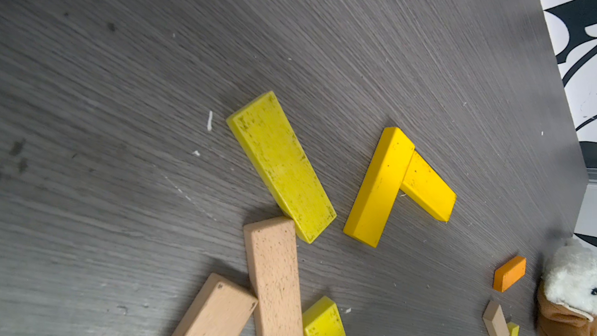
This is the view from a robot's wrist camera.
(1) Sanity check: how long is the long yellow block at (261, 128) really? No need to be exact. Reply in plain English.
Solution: My estimate is 9cm.
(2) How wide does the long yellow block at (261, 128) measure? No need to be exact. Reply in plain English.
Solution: I'd put it at 3cm.
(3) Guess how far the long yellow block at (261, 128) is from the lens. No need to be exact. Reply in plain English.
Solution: Somewhere near 16cm.
